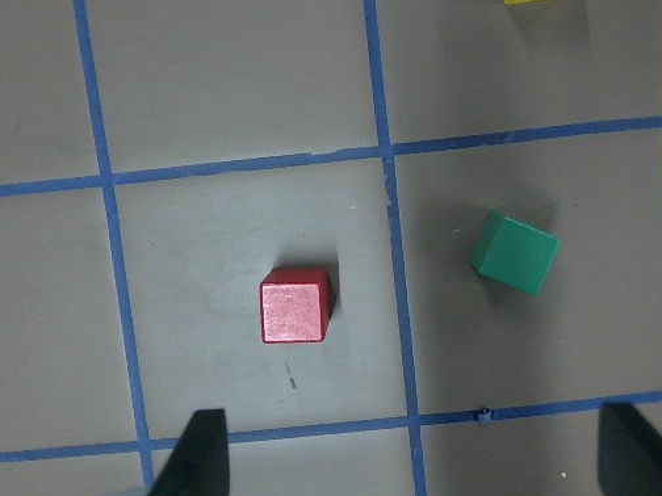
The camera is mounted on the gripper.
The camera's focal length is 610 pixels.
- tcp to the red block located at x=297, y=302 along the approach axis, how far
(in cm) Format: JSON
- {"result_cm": 31}
